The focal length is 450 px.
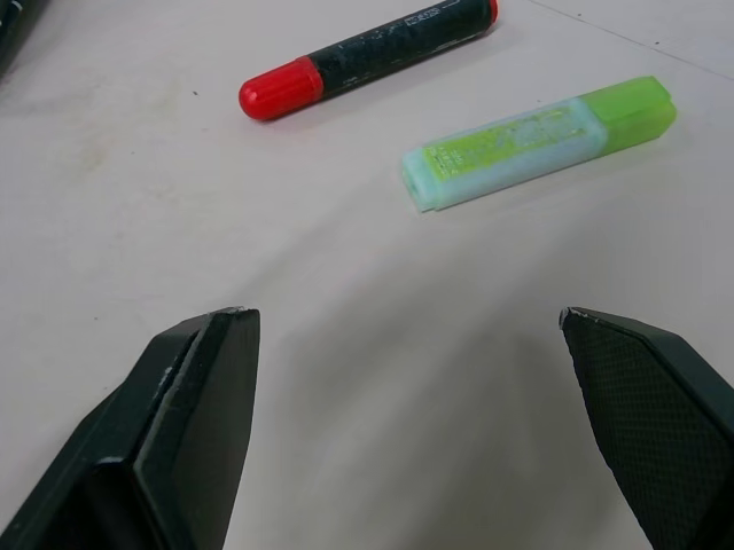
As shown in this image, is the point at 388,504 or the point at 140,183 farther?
the point at 140,183

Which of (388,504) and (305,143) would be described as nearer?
(388,504)

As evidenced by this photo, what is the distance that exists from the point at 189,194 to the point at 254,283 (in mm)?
46

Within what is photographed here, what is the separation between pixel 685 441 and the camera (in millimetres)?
63

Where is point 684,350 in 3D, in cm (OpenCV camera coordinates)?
(5.1, 1.2, 7.1)

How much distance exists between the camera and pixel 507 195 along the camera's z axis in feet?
0.53

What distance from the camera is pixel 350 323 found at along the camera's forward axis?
13.6cm

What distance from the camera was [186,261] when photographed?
0.15 m

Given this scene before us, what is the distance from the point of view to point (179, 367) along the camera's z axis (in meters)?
0.07

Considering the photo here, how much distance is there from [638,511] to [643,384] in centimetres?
2.1

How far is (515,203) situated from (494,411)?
75 millimetres

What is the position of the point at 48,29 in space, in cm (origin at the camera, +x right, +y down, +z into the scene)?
(-14.4, -11.3, 20.6)

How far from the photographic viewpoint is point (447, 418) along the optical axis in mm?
121

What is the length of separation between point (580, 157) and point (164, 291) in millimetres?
150

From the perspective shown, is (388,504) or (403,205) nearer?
(388,504)

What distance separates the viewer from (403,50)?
0.18 meters

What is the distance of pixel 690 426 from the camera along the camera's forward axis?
62mm
